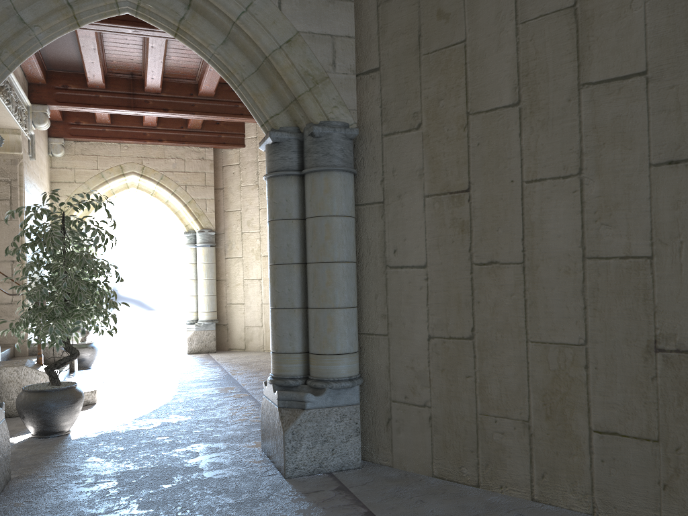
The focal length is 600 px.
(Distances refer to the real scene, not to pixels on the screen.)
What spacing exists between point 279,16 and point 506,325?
185cm

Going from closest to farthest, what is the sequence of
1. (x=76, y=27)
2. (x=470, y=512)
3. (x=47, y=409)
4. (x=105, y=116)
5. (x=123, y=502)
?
(x=470, y=512) → (x=123, y=502) → (x=76, y=27) → (x=47, y=409) → (x=105, y=116)

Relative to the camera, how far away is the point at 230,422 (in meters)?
4.14

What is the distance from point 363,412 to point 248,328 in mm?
5615

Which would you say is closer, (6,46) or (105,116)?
(6,46)

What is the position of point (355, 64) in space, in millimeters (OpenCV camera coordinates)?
(62, -1169, 3150)

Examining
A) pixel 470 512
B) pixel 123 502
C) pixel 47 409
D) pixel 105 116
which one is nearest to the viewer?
pixel 470 512

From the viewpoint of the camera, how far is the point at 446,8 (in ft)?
9.09

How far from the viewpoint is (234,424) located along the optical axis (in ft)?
13.3

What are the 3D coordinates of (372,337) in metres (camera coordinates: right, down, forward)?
(0.15, 0.27, 3.11)

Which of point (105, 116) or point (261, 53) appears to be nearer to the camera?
point (261, 53)

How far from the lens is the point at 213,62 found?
304 centimetres

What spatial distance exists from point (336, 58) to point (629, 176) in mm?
1549

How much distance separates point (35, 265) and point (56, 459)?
4.04 ft

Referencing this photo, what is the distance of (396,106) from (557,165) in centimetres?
92

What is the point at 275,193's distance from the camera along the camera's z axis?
3109 mm

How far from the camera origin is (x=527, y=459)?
254 centimetres

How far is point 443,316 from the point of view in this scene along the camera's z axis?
2.81 metres

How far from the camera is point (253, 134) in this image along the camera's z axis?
8493mm

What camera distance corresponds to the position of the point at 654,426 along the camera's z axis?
2.21m

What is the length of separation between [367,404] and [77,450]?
1775mm

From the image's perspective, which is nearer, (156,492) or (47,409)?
(156,492)

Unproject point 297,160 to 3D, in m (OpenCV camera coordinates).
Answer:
(-0.24, -0.65, 3.09)
